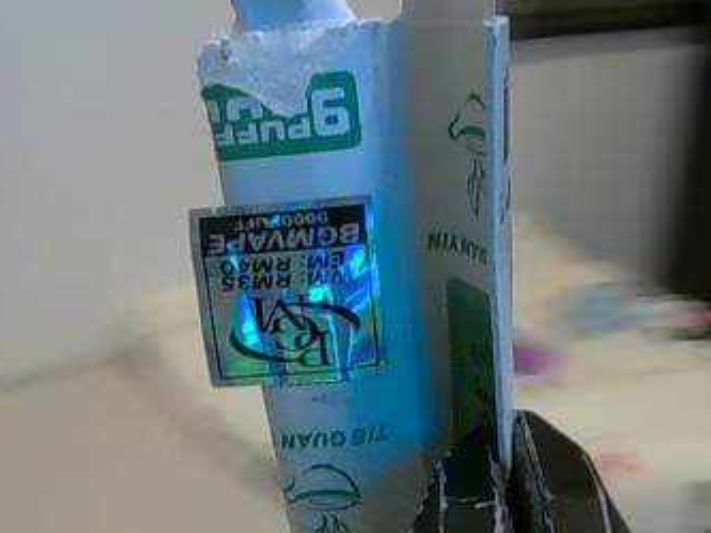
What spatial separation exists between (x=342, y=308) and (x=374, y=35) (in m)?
0.034

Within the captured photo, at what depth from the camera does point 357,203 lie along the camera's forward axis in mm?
112

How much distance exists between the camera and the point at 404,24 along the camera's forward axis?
0.110 m

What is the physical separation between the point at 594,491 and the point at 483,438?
18mm

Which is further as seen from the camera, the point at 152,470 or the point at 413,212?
the point at 152,470

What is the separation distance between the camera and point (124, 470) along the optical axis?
2.901ft

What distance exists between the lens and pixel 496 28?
9.5 cm

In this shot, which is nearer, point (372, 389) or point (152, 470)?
point (372, 389)

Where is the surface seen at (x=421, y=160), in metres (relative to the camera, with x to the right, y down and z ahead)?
(0.009, -0.013, 0.111)

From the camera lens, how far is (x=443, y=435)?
0.118 m

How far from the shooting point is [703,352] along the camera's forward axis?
3.198ft

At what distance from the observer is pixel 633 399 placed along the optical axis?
79.3 centimetres

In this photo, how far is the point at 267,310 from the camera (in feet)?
0.370

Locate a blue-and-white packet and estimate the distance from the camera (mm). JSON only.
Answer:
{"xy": [364, 369], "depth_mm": 114}

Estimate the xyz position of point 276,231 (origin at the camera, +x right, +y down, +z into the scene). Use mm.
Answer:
(-10, -4, 112)
